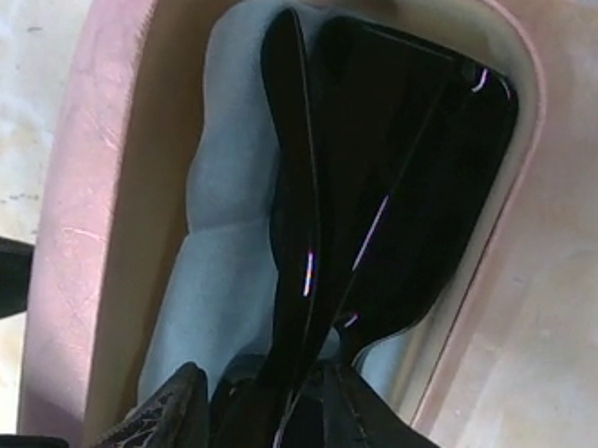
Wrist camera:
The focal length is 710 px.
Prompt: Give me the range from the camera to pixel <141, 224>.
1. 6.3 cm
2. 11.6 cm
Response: 2.

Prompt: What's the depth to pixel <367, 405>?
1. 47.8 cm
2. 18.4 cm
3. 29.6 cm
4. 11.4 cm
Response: 4.

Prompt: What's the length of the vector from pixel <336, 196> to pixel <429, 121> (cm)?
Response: 2.3 cm

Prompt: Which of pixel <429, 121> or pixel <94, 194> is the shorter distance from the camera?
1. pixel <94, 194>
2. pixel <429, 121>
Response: 1.

